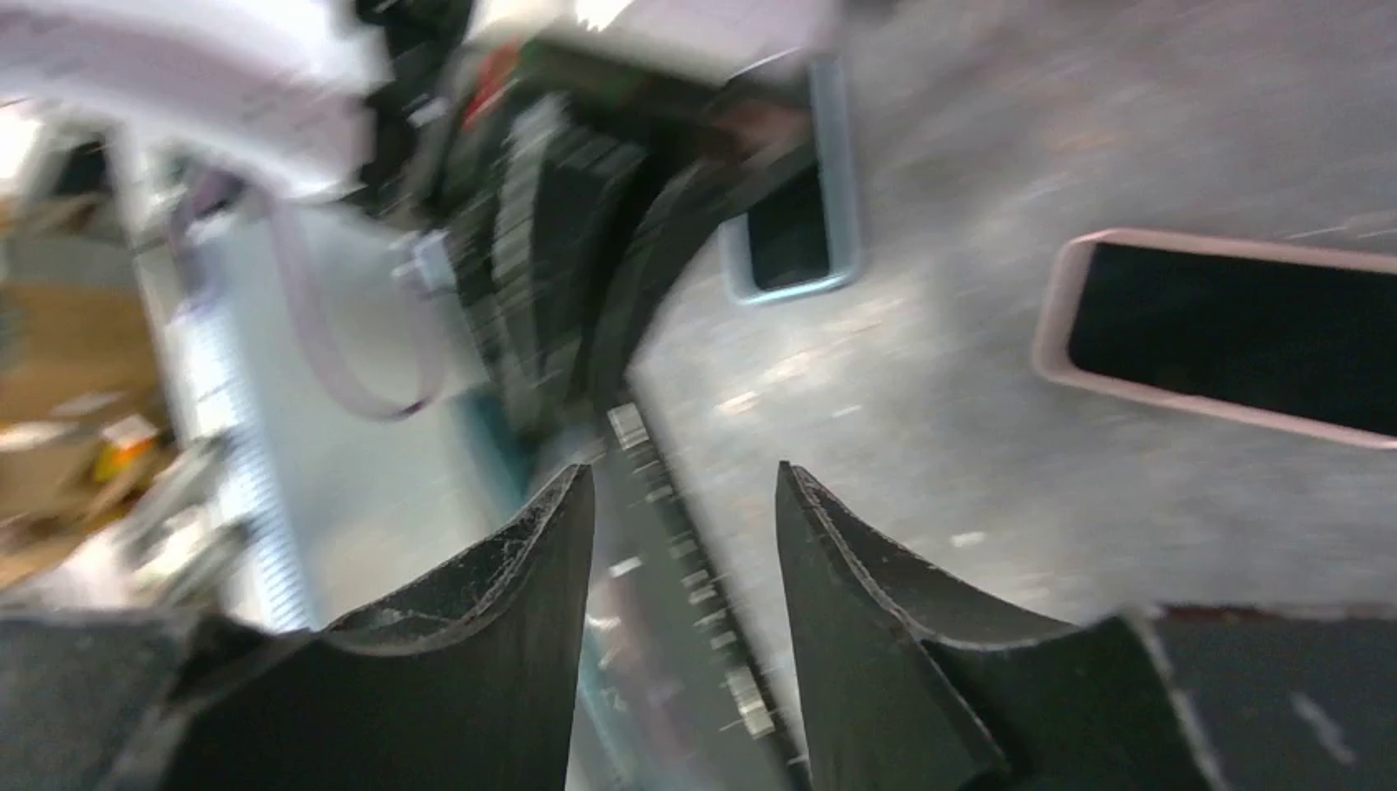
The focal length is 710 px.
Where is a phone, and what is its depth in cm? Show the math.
Position in the image: (1224, 328)
Edge pixels: (1212, 416), (1232, 239)
Span in pixels = √((1232 − 1212)² + (416 − 239)²) = 178 px
Real span ≈ 8.2 cm
Depth = focal length × real span / span in pixels = 710 × 8.2 / 178 = 32.7 cm
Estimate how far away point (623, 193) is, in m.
0.16
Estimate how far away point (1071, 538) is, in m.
0.36
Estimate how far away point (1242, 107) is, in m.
0.33
